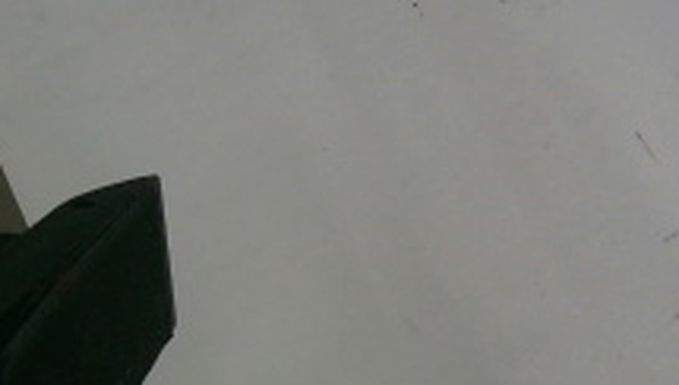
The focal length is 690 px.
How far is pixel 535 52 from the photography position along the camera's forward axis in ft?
0.97

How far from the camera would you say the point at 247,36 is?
30.7 cm

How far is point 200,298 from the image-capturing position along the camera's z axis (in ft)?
0.91

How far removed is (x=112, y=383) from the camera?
0.08m

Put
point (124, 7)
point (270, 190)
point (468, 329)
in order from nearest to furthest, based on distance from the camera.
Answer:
point (468, 329)
point (270, 190)
point (124, 7)

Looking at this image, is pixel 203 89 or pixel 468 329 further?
pixel 203 89

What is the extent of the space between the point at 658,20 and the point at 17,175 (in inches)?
11.22

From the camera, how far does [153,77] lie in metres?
0.30

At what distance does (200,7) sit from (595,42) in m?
0.18

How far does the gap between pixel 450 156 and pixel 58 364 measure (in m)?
0.23

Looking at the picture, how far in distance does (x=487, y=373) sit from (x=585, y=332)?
42 millimetres

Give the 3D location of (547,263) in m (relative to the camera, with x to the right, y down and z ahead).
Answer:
(0.084, 0.029, 0.270)

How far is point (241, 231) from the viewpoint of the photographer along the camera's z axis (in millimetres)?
283

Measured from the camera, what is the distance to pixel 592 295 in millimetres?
265

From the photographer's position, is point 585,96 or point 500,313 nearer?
point 500,313

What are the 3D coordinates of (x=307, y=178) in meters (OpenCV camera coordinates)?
(-0.012, -0.006, 0.287)

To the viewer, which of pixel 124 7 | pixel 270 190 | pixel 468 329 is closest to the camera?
pixel 468 329

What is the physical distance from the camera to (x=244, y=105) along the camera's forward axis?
298 millimetres

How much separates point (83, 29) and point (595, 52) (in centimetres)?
22.7

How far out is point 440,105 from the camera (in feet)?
0.96

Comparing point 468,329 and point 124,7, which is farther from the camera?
point 124,7

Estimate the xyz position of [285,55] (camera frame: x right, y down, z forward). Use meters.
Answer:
(-0.023, -0.060, 0.303)

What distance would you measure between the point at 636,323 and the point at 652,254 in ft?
0.10
